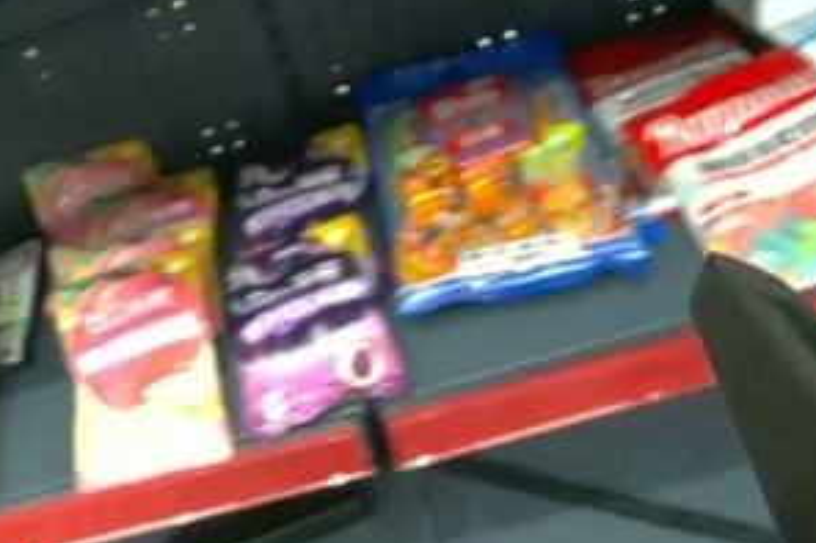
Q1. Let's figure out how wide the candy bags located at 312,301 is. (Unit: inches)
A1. Roughly 5in

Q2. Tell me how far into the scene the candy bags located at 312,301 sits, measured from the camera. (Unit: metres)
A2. Roughly 0.62m

